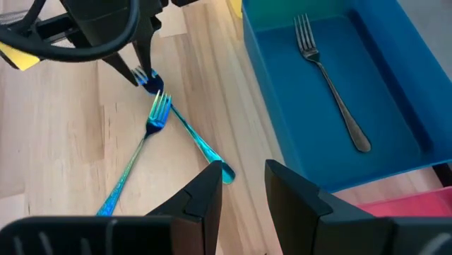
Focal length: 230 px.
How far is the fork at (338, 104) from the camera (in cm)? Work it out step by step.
Real size ≈ 21.2 cm
Endpoints: (296, 17), (362, 152)
Size in the image = √((362 - 296)² + (152 - 17)²) = 150 px
Depth = focal length · real size / size in the image = 230 · 21.2 / 150 = 32.5 cm
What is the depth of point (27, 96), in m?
0.30
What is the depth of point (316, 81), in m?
0.31
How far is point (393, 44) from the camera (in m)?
0.29
